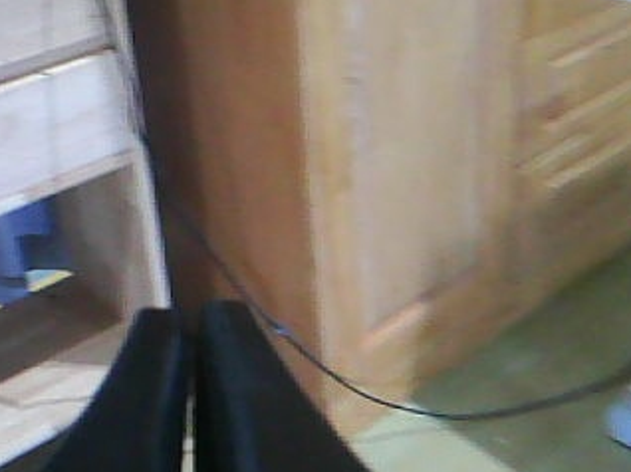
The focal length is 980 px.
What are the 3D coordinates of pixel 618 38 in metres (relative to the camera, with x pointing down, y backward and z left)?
(-0.304, -1.547, -0.457)

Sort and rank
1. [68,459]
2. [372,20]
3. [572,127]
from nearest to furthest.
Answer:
[68,459] → [372,20] → [572,127]

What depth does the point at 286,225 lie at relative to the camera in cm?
126.5

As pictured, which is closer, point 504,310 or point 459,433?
point 459,433

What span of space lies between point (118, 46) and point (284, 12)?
202 mm

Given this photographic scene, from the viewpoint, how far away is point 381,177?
127.2 cm

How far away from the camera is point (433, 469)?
1382 millimetres

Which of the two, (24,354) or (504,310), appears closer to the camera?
(24,354)

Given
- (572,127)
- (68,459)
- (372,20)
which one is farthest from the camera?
(572,127)

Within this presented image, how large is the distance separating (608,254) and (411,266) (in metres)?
0.520

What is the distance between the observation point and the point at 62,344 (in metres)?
1.439

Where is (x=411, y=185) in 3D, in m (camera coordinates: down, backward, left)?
(-0.068, -1.321, -0.126)

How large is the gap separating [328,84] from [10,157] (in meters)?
0.376

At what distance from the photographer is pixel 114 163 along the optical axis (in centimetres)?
117.7

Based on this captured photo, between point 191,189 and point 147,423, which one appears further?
point 191,189

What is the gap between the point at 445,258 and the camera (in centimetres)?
143.4

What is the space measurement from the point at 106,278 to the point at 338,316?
0.376 m

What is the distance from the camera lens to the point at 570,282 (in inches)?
67.00

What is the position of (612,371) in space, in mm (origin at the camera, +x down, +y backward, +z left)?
(192, -1534, -425)

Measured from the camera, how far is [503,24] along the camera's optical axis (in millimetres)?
1328

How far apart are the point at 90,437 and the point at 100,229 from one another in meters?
1.353

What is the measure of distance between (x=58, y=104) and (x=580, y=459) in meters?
0.827

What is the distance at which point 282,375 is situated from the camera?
99 mm
